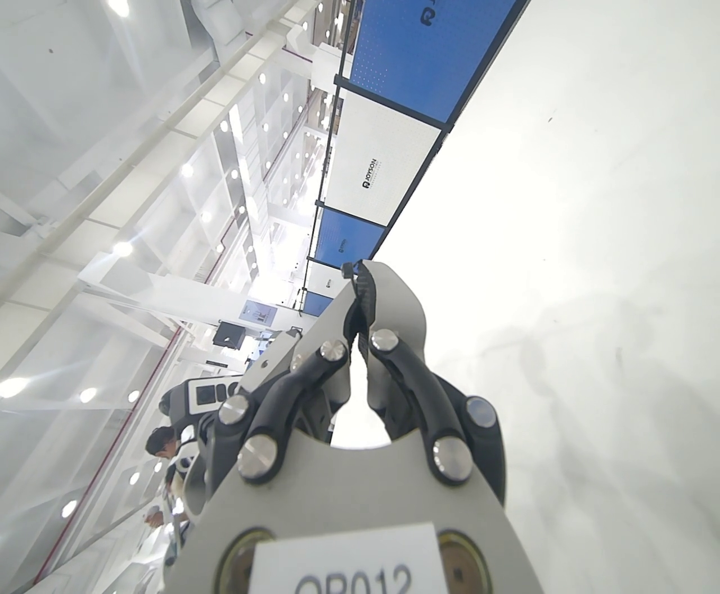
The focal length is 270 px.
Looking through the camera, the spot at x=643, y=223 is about 11 centimeters away.
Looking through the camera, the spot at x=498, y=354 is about 17 centimeters away.
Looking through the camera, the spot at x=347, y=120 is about 231 centimeters away.
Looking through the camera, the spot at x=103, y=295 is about 511 centimeters away.
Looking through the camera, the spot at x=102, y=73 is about 434 centimeters away.
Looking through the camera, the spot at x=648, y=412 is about 9 centimeters away.
